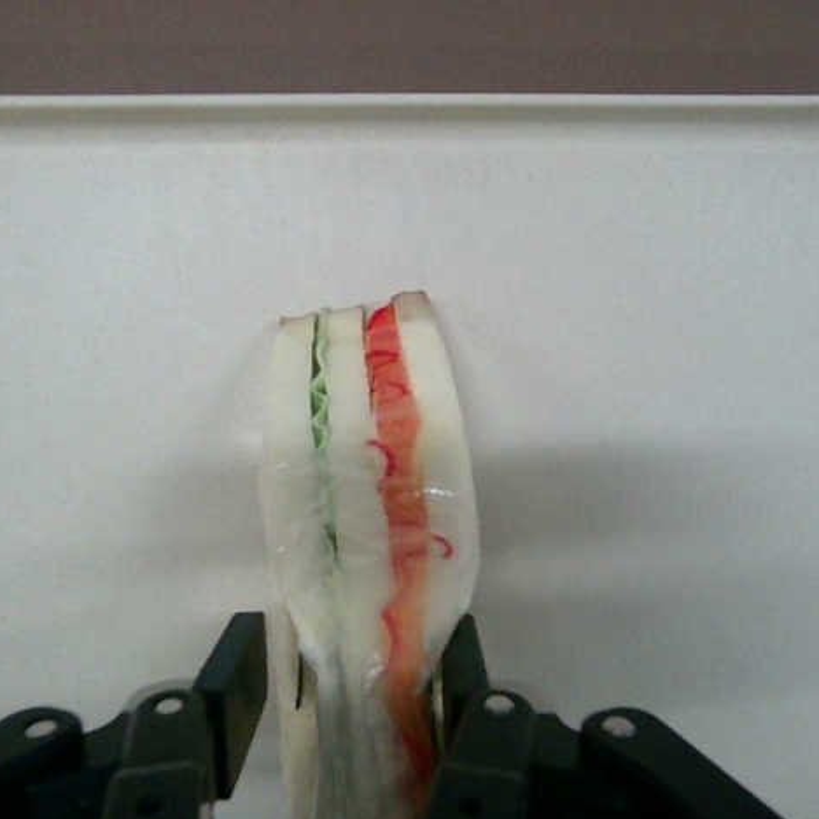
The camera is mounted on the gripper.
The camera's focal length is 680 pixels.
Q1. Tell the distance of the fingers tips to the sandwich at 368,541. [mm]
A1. That's about 31 mm.

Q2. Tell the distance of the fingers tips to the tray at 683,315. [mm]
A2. That's about 144 mm.

